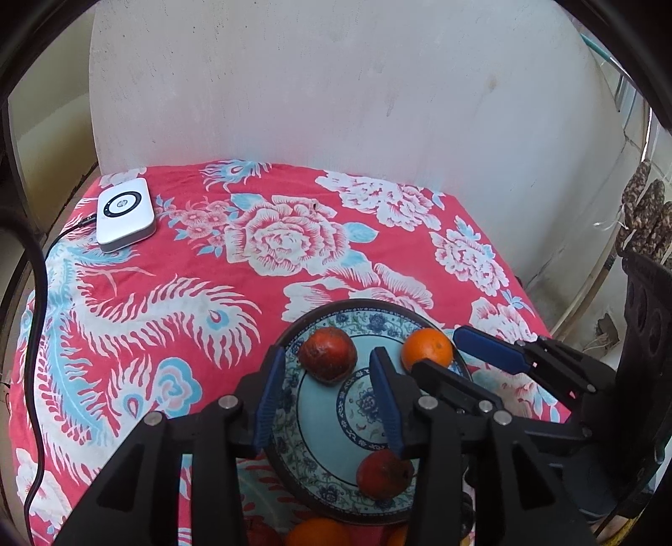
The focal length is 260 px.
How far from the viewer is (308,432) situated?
0.127 metres

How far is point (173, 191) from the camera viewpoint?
0.227 meters

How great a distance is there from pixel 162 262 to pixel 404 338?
19.4cm

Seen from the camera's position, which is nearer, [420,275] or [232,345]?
[232,345]

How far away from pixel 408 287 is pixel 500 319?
12.1 centimetres

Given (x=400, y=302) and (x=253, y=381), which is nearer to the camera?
(x=253, y=381)

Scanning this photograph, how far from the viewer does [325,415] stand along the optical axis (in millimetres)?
136

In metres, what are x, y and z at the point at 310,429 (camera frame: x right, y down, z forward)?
(-0.008, 0.079, 0.129)

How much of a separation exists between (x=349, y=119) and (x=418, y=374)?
0.952ft

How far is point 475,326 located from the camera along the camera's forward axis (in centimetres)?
21.7

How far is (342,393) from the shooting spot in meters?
0.147

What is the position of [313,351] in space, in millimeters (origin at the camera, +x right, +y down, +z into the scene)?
(-6, 34, 134)

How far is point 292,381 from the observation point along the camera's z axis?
14.2cm

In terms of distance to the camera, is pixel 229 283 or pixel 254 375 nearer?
pixel 254 375

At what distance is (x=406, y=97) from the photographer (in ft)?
0.819

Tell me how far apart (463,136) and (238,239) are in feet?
1.176

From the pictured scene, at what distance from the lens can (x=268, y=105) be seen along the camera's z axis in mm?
231
